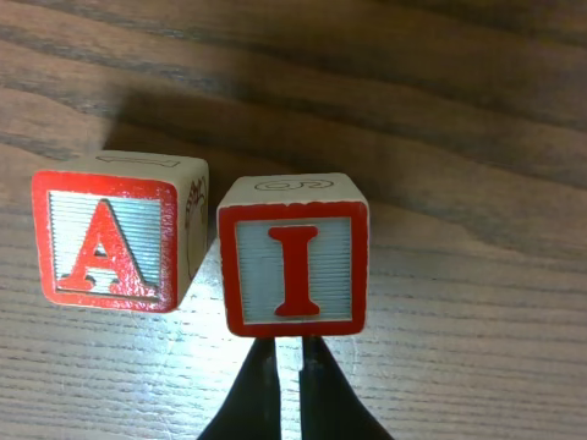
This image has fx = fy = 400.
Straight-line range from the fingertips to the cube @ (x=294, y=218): 4 centimeters.
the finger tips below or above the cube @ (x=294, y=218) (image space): Below.
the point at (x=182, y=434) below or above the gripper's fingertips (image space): Below.
